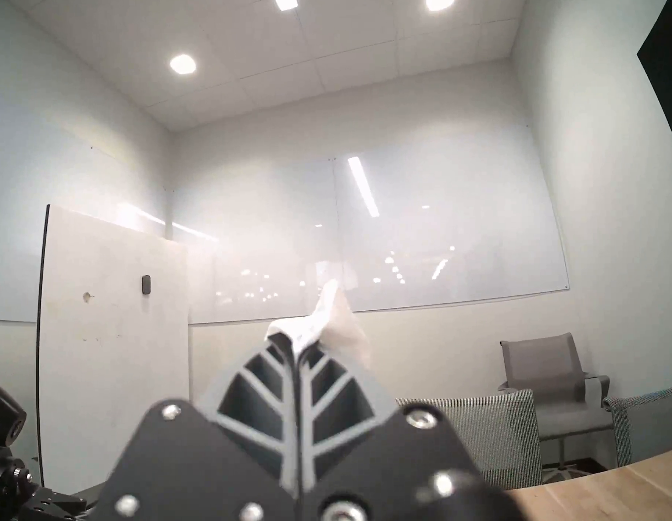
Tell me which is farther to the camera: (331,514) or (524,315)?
(524,315)

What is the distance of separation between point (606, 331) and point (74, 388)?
9.273ft

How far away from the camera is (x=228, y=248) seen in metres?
2.86

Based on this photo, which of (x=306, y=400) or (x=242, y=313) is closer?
(x=306, y=400)

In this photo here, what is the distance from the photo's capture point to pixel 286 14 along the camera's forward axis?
6.780ft

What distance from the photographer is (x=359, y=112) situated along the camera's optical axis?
9.328 ft

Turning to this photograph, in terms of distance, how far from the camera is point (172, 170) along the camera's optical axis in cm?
313.2

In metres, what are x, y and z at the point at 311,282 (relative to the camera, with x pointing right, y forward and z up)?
(-0.170, 2.664, -0.165)

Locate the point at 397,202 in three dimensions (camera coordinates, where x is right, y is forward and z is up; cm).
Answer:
(45.7, 264.8, 42.5)

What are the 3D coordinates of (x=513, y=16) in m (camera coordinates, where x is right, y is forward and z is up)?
(1.249, 2.235, 1.655)

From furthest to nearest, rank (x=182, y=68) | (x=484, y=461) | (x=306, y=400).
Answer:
1. (x=182, y=68)
2. (x=484, y=461)
3. (x=306, y=400)

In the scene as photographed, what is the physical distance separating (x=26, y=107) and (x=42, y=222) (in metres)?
0.69

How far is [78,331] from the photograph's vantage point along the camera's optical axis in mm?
1667

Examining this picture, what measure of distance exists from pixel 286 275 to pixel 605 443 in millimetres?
2303

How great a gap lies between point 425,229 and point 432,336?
2.427 ft

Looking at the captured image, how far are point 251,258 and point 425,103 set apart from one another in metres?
1.83

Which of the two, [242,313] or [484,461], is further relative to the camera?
[242,313]

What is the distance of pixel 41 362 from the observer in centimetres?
143.4

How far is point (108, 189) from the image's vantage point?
7.583 ft

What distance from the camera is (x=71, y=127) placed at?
2012 millimetres

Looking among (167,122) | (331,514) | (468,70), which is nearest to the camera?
(331,514)

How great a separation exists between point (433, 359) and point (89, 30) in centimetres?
312.8

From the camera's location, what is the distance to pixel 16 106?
5.224ft
